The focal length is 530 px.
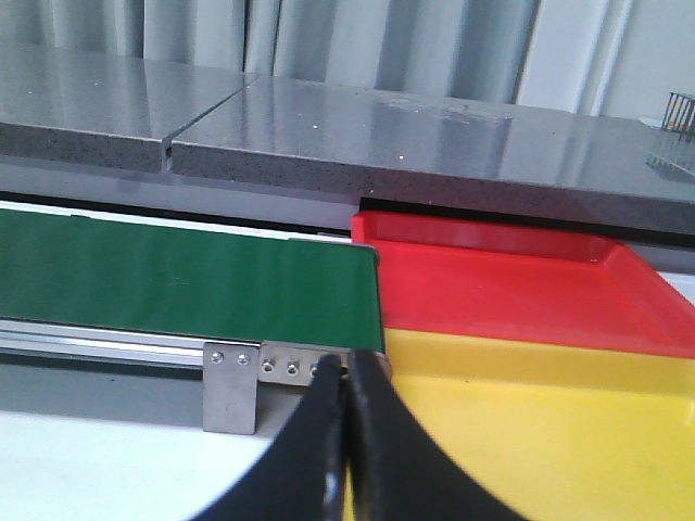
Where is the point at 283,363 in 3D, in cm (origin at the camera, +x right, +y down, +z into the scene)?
(-3.6, 6.9, 32.1)

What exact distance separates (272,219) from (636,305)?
16.16 inches

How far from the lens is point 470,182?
597mm

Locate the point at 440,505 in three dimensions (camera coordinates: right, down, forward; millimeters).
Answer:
(11, 30, 64)

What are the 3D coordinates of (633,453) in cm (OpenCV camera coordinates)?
(19.6, 13.9, 36.5)

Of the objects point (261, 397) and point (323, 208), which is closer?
point (261, 397)

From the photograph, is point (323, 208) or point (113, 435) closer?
point (113, 435)

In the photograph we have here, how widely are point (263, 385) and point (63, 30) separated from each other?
112.4cm

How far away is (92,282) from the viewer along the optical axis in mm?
360

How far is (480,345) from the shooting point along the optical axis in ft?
1.358

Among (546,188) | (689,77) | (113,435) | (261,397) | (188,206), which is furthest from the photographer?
(689,77)

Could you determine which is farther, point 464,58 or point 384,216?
point 464,58

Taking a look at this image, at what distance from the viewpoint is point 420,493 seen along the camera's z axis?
2.62 inches

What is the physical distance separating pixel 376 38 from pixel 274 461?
3.897 ft

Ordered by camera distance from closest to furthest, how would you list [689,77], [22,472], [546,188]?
1. [22,472]
2. [546,188]
3. [689,77]

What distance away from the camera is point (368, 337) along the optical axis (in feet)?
1.108

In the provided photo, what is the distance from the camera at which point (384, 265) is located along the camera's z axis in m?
0.581

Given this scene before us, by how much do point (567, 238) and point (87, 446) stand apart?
53.3 cm

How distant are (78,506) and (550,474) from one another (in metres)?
0.276

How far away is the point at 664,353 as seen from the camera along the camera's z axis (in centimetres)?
42.4

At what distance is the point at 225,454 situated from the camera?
330 millimetres

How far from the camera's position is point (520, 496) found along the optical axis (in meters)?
0.322

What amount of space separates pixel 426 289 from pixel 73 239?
0.323 m
